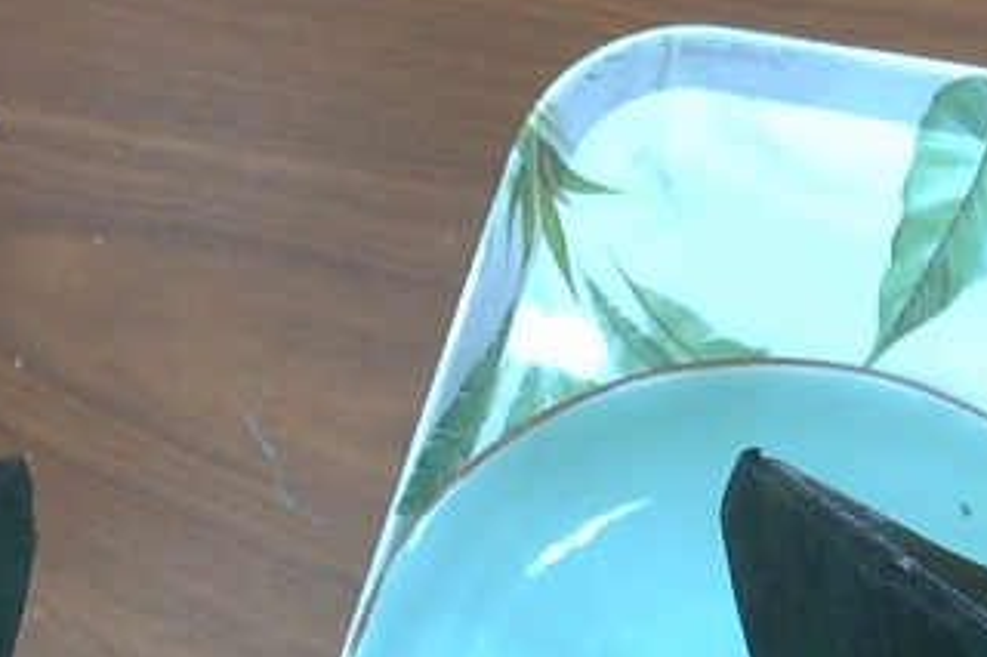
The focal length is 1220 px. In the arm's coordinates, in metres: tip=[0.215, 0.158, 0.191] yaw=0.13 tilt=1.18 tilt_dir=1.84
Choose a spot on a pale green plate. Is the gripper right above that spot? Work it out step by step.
Pale green plate: pixel (624, 643)
Going straight down, the gripper lands at: (605, 582)
Error right in the picture ≈ 0.003 m
Error up in the picture ≈ -0.015 m
Picture right, in the arm's axes = (cos(yaw), sin(yaw)) = (cos(0.13), sin(0.13)) = (0.992, 0.130)
Picture up, in the arm's axes = (-sin(yaw), cos(yaw)) = (-0.130, 0.992)
Move = error right * picture right + error up * picture up = 0.003 * (0.992, 0.130) + (-0.015) * (-0.130, 0.992) = (0.005, -0.014) m
Target = tip + move = (0.215, 0.158) + (0.005, -0.014) = (0.220, 0.144) m
Distance to move = sqrt(0.005^2 + (-0.014)^2) = 0.015 m
Lined up (within 0.02 m)? 0.015 < 0.02, so yes
